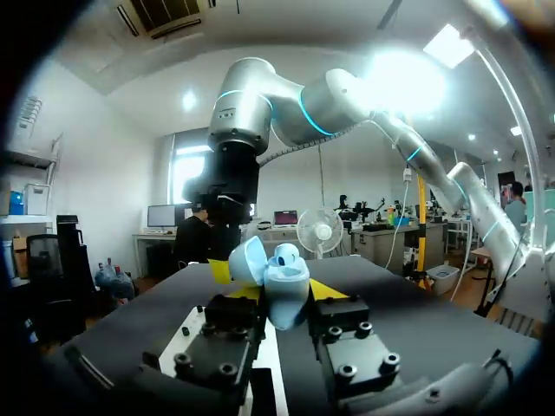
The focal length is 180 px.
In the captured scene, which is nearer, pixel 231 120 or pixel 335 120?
pixel 231 120

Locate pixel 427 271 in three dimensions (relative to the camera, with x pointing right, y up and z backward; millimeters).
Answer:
(1418, -596, -1336)

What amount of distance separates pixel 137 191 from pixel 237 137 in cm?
297.8

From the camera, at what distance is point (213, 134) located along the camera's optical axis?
0.223m

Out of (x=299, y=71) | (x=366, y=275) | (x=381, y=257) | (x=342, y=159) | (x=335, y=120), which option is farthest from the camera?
(x=342, y=159)

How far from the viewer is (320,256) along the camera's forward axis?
1.172 meters

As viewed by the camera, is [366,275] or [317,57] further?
[317,57]

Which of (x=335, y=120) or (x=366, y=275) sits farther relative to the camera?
(x=366, y=275)

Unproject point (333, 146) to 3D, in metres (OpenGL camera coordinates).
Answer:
(0.775, 1.053, -2.756)

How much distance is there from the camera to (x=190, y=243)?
1456mm

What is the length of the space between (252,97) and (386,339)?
40.0 cm

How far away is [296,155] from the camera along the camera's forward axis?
2.757 meters

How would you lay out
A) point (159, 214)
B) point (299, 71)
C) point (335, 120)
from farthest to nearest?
point (159, 214) → point (299, 71) → point (335, 120)

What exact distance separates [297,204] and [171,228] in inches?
77.20

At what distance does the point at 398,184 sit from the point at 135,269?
14.705 feet

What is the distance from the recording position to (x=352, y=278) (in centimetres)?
45.2

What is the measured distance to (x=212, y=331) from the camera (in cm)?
6.0

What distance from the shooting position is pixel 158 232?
2099mm

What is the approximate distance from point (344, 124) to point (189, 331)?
41.9 centimetres

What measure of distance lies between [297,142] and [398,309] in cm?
36.2

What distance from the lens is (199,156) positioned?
2811 mm

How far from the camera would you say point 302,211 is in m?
2.748

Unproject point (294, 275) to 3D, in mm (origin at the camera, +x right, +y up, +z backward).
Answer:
(5, -35, -96)
